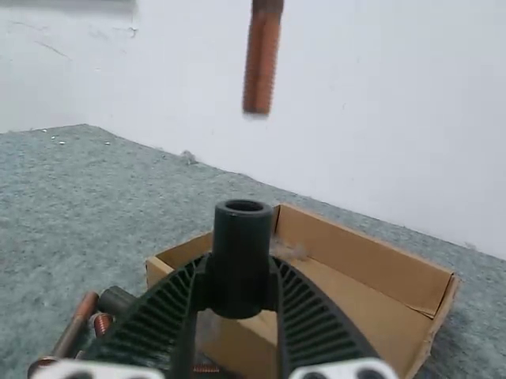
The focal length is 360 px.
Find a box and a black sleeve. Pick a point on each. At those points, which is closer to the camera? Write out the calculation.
Box: at (379, 260), depth ≈ 30.1 cm
Black sleeve: at (241, 257), depth ≈ 10.7 cm
Depths: 10.7 < 30.1
Closer to the camera: black sleeve
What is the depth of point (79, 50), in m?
0.66
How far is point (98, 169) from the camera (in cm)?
49.9
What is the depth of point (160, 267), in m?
0.22
